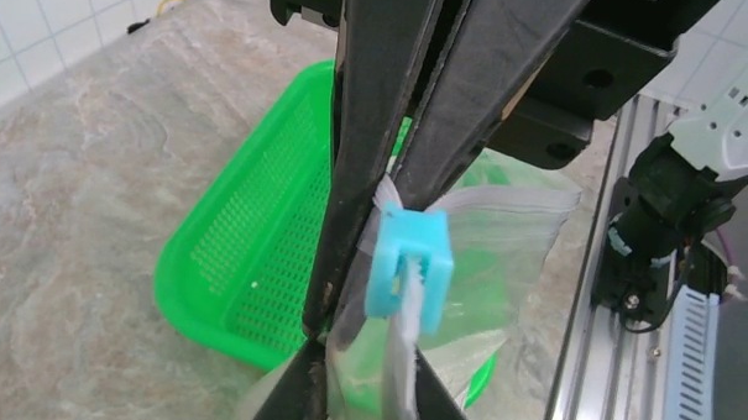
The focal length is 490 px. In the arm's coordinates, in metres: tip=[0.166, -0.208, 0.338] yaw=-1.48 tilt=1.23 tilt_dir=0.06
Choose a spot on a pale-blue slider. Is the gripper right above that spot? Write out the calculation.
Pale-blue slider: pixel (408, 267)
Going straight down, the gripper lands at: (357, 360)
Error right in the picture ≈ 0.005 m
Error up in the picture ≈ 0.000 m
Picture right, in the arm's axes = (cos(yaw), sin(yaw)) = (cos(-1.48), sin(-1.48)) = (0.091, -0.996)
Picture up, in the arm's axes = (-sin(yaw), cos(yaw)) = (0.996, 0.091)
Move = error right · picture right + error up · picture up = 0.005 · (0.091, -0.996) + 0.000 · (0.996, 0.091) = (0.000, -0.005) m
Goal = tip + move = (0.166, -0.208) + (0.000, -0.005) = (0.166, -0.213) m
Distance to move = √(0.000² + (-0.005)²) = 0.005 m
Lined up (within 0.02 m)? 0.005 < 0.02, so yes
